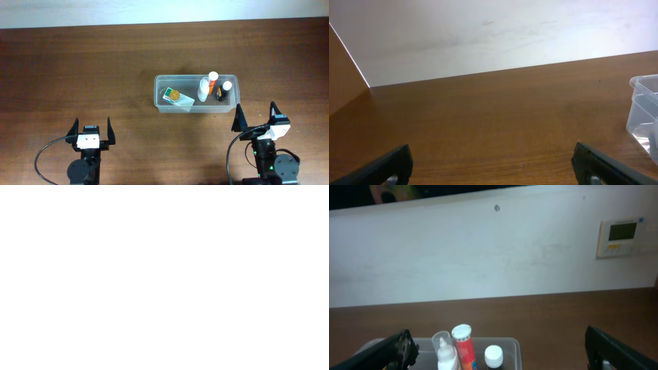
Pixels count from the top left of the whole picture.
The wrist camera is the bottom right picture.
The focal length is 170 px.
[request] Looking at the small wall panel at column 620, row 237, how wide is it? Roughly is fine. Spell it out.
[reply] One hundred thirty-three millimetres
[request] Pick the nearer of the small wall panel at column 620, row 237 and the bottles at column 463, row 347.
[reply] The bottles
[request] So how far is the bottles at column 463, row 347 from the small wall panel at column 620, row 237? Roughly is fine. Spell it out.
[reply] Six hundred two millimetres
